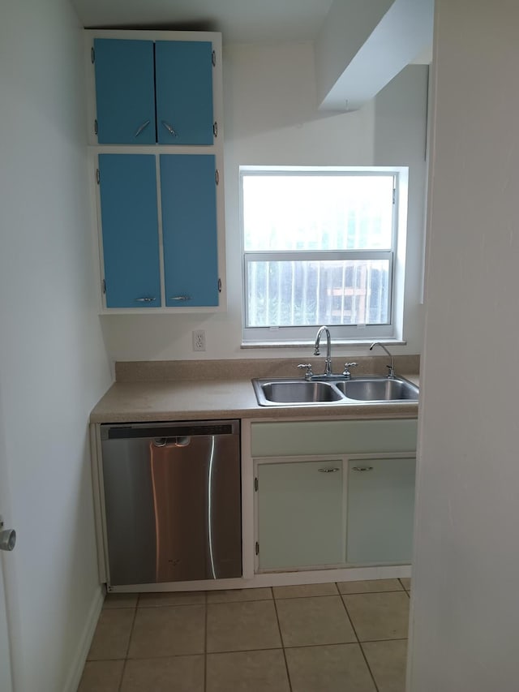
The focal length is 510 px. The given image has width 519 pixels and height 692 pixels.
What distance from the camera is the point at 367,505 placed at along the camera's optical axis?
2410 mm

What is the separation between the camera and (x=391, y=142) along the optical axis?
8.96 ft

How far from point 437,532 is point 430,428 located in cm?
24

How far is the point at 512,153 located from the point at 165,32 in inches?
75.9

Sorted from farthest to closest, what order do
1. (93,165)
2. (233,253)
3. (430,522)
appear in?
(233,253)
(93,165)
(430,522)

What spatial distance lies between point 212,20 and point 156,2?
28 cm

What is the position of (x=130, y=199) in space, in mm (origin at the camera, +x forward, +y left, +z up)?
(2361, 599, 680)

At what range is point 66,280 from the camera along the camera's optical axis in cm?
189

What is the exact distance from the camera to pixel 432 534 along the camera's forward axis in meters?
1.23

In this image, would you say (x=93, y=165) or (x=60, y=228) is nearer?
(x=60, y=228)

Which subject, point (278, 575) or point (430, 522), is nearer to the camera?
point (430, 522)

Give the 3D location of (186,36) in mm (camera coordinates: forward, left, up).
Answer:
(2285, 329, 1386)

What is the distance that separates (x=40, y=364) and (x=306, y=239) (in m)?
1.73

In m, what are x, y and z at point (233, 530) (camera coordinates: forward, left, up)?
(2.36, 0.12, -0.86)

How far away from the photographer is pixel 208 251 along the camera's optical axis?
2.43 m

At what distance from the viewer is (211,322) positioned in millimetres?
2781

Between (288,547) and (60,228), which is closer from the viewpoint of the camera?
(60,228)

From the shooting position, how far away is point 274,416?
7.48ft

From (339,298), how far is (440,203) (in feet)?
5.94

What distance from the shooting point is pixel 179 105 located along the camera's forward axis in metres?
2.31

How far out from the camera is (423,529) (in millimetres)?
1267

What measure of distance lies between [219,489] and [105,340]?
97 cm

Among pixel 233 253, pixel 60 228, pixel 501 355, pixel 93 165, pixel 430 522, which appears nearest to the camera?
pixel 501 355
